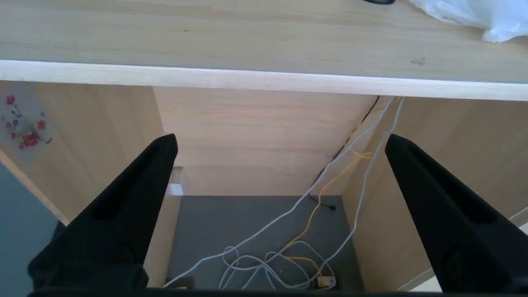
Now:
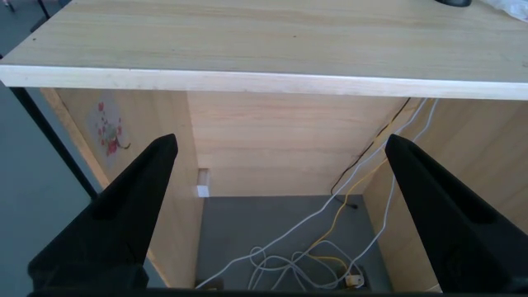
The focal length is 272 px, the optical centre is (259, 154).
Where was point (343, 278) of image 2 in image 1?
[315, 278]
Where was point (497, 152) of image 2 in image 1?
[455, 153]
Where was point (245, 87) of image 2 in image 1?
[130, 80]
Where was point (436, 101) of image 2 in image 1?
[401, 100]
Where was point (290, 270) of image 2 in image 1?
[262, 269]
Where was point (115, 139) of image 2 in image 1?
[32, 133]
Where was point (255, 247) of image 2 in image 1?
[228, 247]
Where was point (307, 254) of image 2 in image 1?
[280, 254]
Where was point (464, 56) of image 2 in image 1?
[361, 51]
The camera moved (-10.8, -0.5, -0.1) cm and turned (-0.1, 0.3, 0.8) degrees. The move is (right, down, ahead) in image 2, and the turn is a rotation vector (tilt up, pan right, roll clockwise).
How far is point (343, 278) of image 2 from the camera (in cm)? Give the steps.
Same point in image 1: (315, 278)
Lens distortion: small
Corrected for the turn = (315, 278) rotated by (0.1, -0.3, -0.8) degrees = (315, 277)
Shift in x = 315 − 343 = -28 px
Pixels from centre = 315 − 259 = 56 px
Depth = (focal length × move right − pixels from centre × move ahead) / shift = (272 × (-10.8) − 56 × (-0.1)) / (-28) = (-2937.6 − (-5.6)) / (-28) = -2932 / (-28) = 104.7 cm
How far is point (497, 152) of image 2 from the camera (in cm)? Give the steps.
Same point in image 1: (455, 153)
Lens distortion: too large to triangulate
Depth ≈ 62.6 cm
